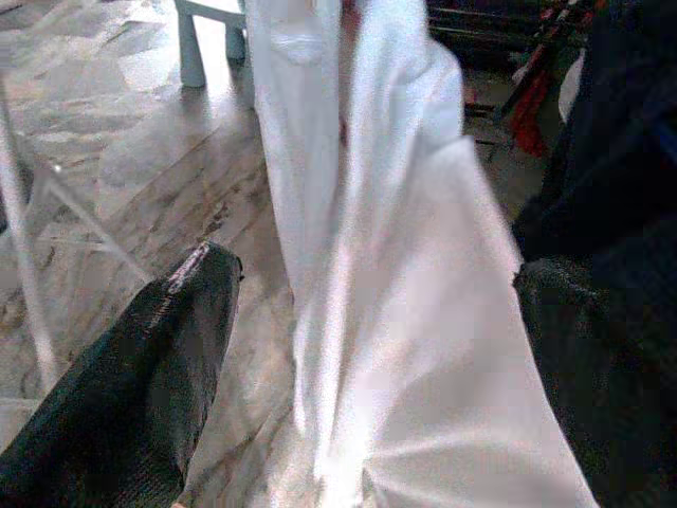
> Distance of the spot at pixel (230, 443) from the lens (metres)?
Close to 0.757 metres.
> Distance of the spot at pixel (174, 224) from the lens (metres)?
Close to 1.043 metres.
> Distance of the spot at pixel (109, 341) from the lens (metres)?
Close to 0.063 metres.
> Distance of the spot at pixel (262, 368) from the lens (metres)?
Close to 0.845 metres.
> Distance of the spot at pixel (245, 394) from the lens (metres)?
Close to 0.811 metres.
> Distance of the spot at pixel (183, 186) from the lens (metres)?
Close to 1.125 metres.
